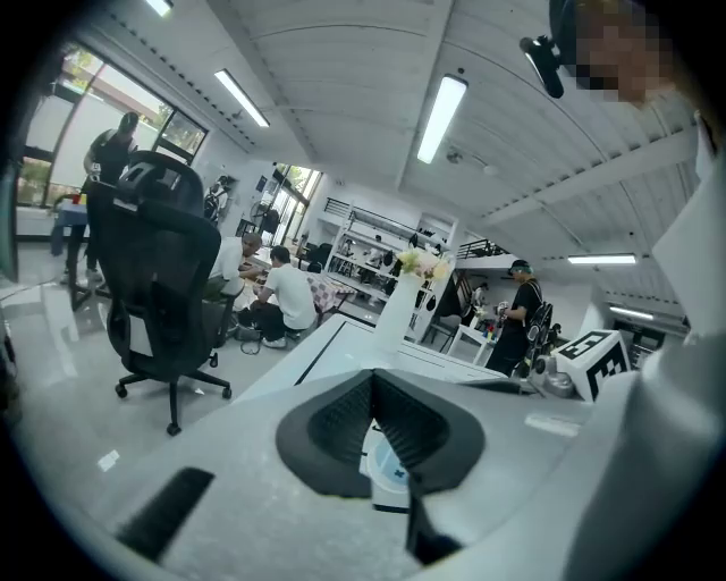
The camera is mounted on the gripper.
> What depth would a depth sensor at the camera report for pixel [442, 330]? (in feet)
10.2 ft.
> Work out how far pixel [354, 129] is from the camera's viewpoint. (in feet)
6.7 ft.
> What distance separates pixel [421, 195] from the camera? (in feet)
10.5 ft.
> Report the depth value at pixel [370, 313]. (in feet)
10.8 ft.
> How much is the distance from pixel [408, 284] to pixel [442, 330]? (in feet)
10.0 ft.
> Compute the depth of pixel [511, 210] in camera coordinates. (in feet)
7.3 ft.
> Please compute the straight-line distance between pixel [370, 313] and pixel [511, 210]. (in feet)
10.3 ft.
